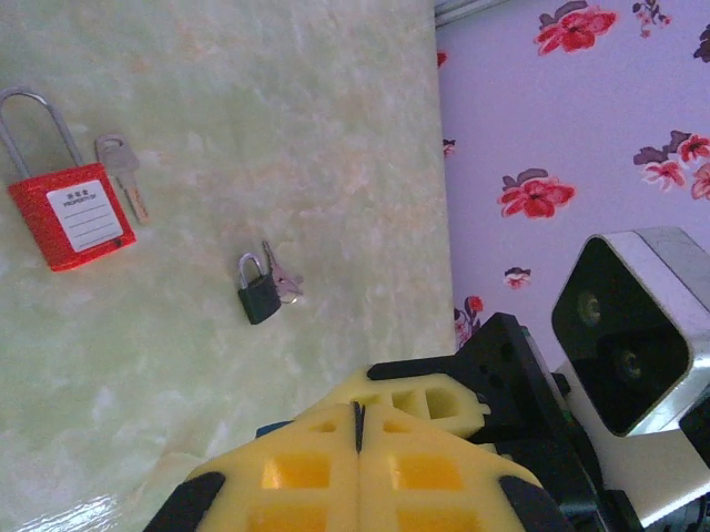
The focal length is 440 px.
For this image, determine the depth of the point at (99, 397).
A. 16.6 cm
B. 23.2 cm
B.
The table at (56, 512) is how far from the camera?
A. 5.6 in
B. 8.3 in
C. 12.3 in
B.
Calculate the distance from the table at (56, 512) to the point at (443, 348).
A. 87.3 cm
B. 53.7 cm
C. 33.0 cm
B.
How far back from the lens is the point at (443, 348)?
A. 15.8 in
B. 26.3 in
B.
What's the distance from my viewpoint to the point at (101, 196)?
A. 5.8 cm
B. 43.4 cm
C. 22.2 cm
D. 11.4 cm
C.
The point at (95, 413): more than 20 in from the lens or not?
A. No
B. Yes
A.
